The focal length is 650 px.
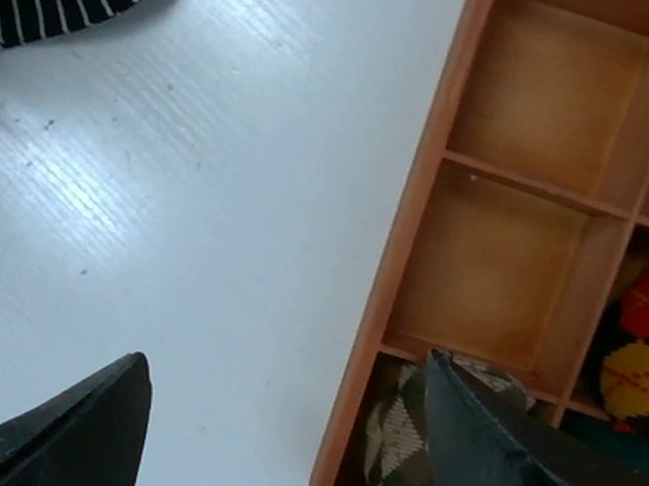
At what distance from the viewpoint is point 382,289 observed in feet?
0.918

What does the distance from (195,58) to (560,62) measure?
0.567ft

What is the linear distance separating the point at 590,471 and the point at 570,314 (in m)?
0.232

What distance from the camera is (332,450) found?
0.933 feet

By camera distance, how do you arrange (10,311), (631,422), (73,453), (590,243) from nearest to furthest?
(73,453) → (631,422) → (590,243) → (10,311)

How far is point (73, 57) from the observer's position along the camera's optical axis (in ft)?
1.054

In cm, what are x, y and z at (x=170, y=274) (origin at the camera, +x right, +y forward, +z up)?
(-7.8, 32.7, -1.6)

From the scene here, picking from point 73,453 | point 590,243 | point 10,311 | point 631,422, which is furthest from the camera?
point 10,311

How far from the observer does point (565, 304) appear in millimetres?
310

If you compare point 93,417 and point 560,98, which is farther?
point 560,98

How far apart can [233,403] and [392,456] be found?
0.307 feet

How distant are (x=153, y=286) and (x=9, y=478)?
25.3 cm

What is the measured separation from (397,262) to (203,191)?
10.8cm

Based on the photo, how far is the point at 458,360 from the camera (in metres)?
0.274

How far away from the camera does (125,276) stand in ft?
1.076

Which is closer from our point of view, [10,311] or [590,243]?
[590,243]

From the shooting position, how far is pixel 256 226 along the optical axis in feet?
1.066

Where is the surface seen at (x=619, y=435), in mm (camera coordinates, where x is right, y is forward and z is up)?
(129, 281, -84)

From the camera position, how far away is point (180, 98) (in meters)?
0.321

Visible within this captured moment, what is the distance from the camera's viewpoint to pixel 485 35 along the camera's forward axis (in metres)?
0.312

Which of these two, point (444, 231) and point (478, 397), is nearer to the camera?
point (478, 397)

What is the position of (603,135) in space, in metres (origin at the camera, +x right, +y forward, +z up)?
(0.132, 0.314, 0.051)

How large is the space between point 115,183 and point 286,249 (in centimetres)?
9.2
